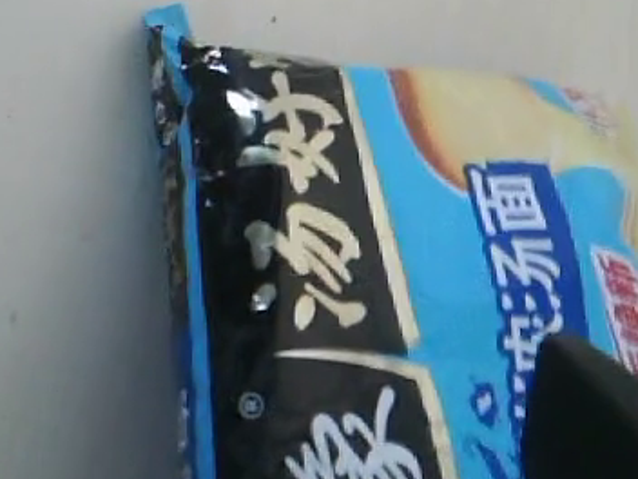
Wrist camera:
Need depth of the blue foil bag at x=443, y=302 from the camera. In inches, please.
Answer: 7.5 in
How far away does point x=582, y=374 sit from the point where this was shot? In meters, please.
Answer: 0.109 m
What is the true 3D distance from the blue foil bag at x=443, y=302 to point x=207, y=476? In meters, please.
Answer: 0.060 m
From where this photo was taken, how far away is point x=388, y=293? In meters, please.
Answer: 0.187 m
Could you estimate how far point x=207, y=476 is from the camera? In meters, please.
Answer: 0.166 m
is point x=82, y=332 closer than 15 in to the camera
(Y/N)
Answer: Y
